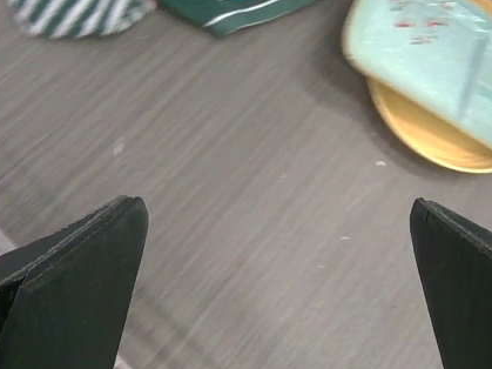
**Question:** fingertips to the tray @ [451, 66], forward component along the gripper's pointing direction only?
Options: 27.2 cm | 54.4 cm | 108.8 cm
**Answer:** 27.2 cm

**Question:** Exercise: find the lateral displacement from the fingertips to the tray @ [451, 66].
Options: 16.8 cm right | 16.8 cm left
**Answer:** 16.8 cm right

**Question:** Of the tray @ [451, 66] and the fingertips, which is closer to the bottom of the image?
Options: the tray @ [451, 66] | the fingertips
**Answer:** the fingertips

